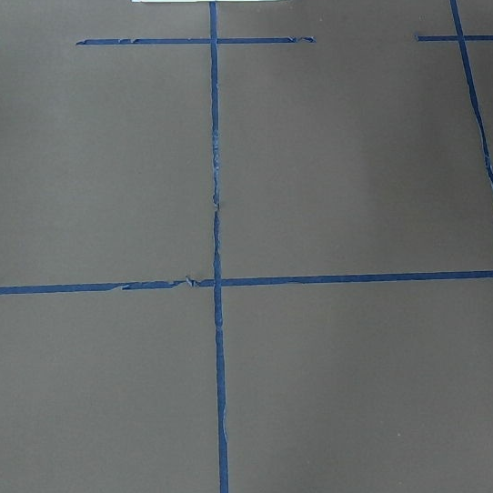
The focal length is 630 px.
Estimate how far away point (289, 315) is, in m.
0.820
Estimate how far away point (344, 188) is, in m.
0.894
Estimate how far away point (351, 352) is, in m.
0.806
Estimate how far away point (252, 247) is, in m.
0.854
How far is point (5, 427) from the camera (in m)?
0.750
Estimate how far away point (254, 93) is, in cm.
95.8
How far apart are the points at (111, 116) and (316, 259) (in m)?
0.371
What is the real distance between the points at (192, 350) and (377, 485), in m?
0.274
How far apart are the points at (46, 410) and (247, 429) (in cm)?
24.4
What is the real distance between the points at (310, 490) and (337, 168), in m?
0.431
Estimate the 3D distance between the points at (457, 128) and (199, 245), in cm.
43.1
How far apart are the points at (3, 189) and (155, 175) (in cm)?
21.3
